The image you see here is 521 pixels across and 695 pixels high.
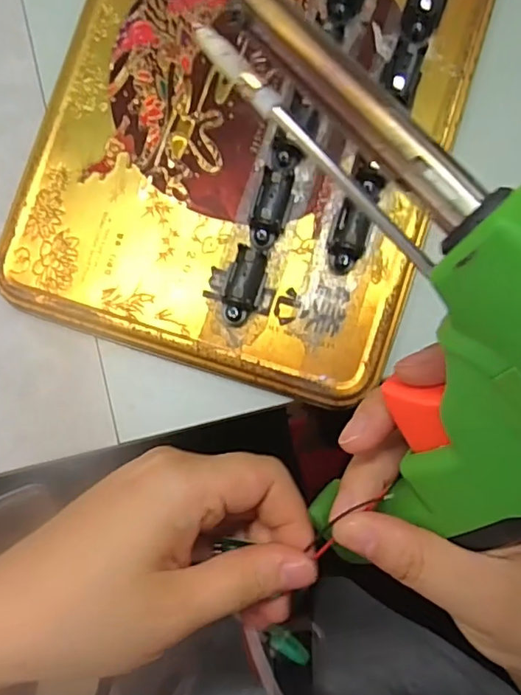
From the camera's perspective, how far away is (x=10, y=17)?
0.296 meters

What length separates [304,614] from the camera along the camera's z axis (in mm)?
344

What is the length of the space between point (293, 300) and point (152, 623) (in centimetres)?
15.2

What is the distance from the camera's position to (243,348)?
0.260 metres

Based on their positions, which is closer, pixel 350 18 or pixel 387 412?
pixel 387 412

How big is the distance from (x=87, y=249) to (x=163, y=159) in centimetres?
5.7

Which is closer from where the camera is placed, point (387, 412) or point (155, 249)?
point (387, 412)

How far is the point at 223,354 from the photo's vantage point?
260 mm

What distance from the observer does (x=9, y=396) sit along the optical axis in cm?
27.3

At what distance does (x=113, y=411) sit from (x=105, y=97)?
0.507 ft

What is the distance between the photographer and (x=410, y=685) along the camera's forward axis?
334 mm

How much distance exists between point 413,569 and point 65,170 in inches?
9.16

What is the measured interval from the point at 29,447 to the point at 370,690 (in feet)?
0.780

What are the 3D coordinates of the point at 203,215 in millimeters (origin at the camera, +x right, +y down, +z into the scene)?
(-28, -63, 270)

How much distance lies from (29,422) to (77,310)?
0.201ft

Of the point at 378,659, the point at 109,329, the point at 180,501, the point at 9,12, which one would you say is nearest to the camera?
the point at 180,501

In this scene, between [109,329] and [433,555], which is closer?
[433,555]

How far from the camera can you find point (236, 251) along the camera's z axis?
266mm

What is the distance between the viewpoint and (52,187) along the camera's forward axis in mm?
273

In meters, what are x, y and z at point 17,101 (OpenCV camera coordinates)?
(-0.128, -0.128, 0.291)

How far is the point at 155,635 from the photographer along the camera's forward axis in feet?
0.527

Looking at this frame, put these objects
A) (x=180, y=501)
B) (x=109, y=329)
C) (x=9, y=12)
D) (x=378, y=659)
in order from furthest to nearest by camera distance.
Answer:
(x=378, y=659), (x=9, y=12), (x=109, y=329), (x=180, y=501)

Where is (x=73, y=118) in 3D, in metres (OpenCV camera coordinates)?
(-0.093, -0.112, 0.275)
